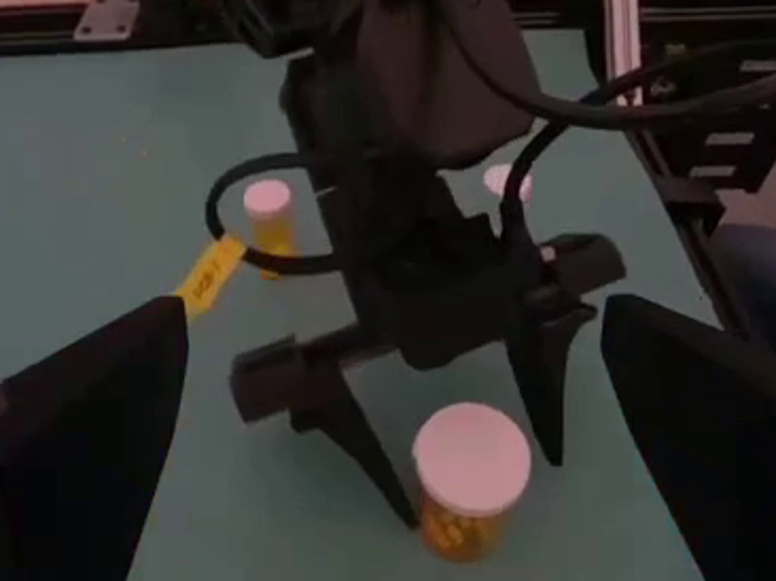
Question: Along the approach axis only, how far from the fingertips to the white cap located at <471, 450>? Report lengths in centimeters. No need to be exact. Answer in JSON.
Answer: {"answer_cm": 13}

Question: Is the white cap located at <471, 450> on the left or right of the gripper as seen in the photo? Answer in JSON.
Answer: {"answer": "right"}

